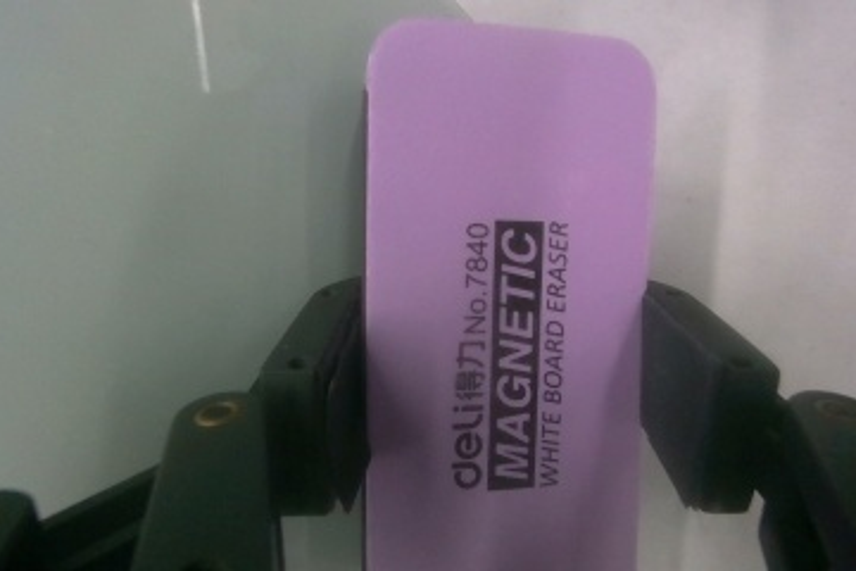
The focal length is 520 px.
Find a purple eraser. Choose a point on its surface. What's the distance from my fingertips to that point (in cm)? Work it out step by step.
Where the fingertips would meet: pixel (491, 320), depth ≈ 11.4 cm
Purple eraser: pixel (512, 127), depth ≈ 8.0 cm
Ahead = object depth - fingertip depth = 8.0 - 11.4 = -3.4 cm
Right of the fingertips ≈ 0.0 cm
Down from the fingertips ≈ -3.2 cm
Distance = √(ahead² + right² + down²) = √((-3.4)² + 0.0² + (-3.2)²) = 4.7 cm
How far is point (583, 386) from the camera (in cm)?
8.2
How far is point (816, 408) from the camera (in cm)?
6.1
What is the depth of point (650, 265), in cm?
15.7
